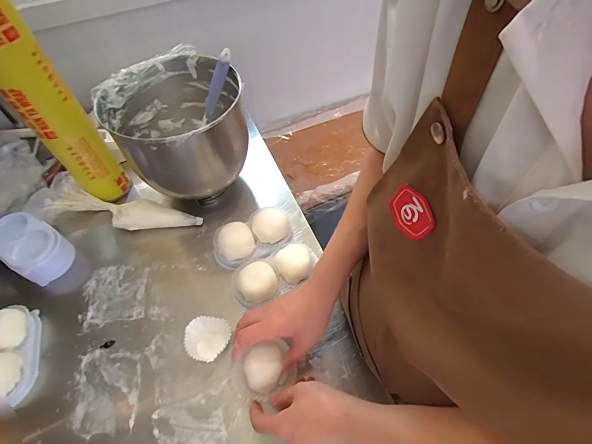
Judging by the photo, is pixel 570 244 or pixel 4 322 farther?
pixel 4 322

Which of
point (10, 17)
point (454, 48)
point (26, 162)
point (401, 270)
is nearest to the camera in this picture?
point (454, 48)

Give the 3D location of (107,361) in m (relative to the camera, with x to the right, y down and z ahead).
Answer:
(-0.286, 0.211, 0.500)

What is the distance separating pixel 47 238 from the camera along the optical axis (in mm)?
578

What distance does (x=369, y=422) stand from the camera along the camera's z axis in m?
0.320

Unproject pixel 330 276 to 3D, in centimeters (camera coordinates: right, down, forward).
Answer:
(4.4, 6.9, 41.4)

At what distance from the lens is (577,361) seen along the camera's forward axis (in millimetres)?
167

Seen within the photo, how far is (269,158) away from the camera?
760mm

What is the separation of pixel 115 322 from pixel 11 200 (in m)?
0.376

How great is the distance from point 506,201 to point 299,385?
0.321 meters

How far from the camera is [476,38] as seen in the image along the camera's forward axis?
0.618ft

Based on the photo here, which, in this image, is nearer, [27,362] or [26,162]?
[27,362]

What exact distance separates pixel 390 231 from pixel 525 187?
0.117m

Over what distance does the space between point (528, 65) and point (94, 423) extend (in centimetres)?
60.3

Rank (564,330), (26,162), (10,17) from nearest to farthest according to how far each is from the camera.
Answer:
1. (564,330)
2. (10,17)
3. (26,162)

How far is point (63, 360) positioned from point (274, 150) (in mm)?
831

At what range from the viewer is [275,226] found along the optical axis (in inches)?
22.67

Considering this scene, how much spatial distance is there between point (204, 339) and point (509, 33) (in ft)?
1.600

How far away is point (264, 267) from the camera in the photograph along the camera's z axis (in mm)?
529

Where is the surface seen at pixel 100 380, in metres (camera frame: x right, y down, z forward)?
(-0.288, 0.232, 0.486)

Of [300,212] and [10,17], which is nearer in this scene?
[10,17]

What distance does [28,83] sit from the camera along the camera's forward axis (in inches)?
18.96

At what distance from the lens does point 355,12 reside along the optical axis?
3.810ft
